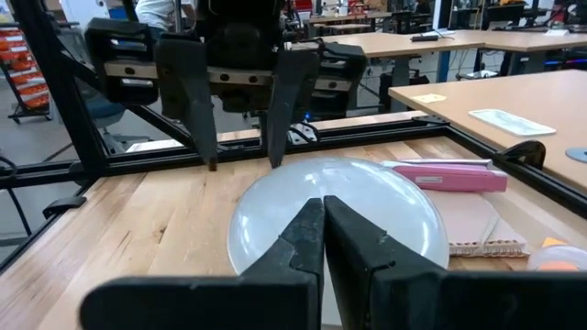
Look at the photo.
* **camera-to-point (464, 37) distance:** 241 cm.
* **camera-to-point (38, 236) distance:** 41 cm.
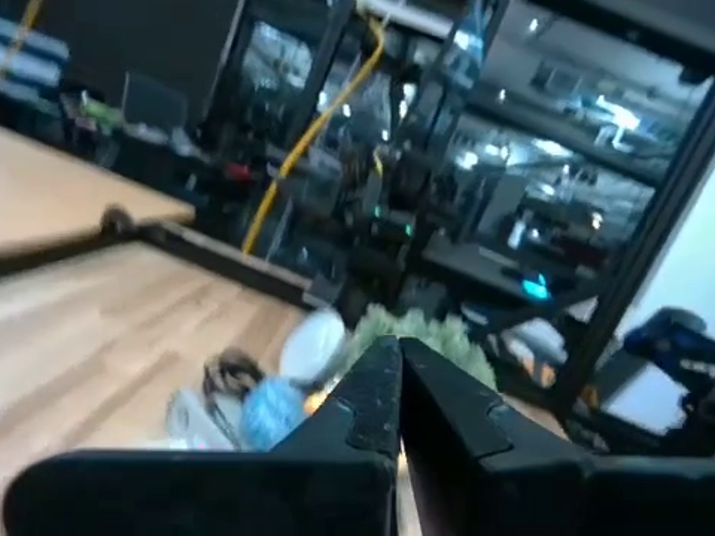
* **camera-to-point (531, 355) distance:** 85 cm.
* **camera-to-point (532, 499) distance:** 4 cm.
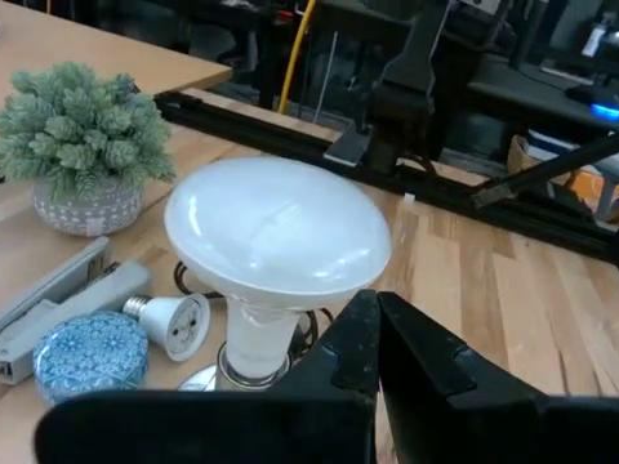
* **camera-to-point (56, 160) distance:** 33 cm.
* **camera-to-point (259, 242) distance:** 16 cm.
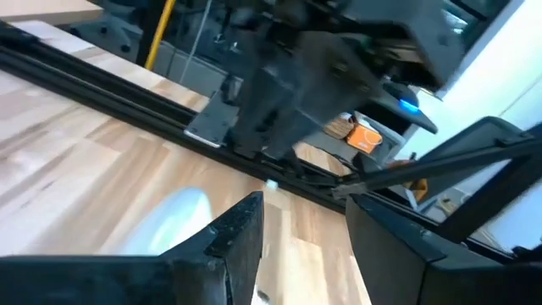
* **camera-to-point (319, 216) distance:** 39 cm.
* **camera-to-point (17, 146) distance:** 26 cm.
